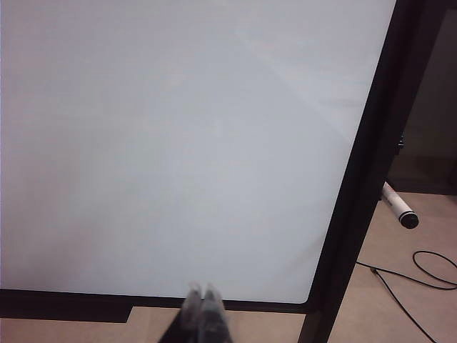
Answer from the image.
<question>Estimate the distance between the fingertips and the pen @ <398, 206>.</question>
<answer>0.267 m</answer>
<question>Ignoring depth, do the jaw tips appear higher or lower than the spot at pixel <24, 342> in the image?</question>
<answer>higher</answer>
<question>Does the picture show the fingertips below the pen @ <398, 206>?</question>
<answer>yes</answer>
